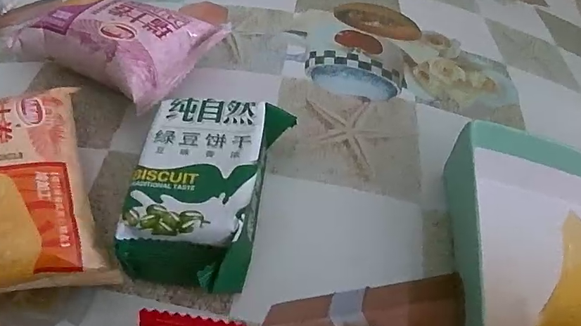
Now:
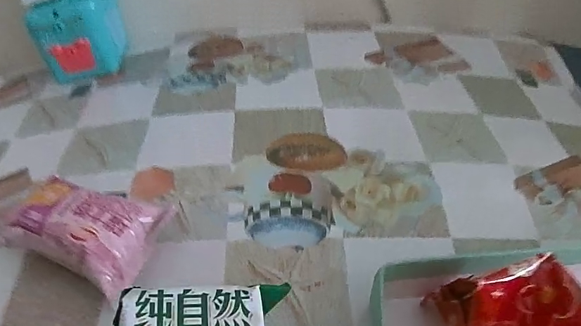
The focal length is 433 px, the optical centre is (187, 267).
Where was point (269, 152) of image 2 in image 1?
[336, 11]
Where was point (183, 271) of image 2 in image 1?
[227, 97]
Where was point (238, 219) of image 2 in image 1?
[297, 59]
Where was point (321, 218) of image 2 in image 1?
[392, 78]
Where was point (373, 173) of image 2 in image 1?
[448, 55]
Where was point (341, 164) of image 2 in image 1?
[415, 39]
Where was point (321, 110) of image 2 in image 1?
out of view
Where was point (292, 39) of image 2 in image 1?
out of view
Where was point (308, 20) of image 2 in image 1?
out of view
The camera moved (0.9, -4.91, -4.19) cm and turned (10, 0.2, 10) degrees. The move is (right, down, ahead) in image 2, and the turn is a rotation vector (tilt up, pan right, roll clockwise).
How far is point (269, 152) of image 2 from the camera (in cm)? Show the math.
Same point in image 1: (336, 11)
Lens distortion: too large to triangulate
Estimated depth: about 28.2 cm
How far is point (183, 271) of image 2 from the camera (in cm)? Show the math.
Same point in image 1: (227, 97)
Lens distortion: too large to triangulate
Estimated depth: about 24.2 cm
